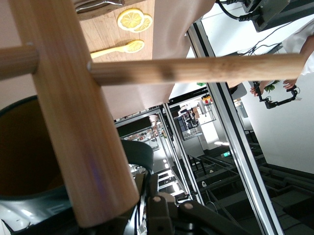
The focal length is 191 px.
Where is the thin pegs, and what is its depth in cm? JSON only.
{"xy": [196, 68], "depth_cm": 7.1}
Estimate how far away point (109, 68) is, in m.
0.07
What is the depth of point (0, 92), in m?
0.54
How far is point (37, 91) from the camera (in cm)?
7.0
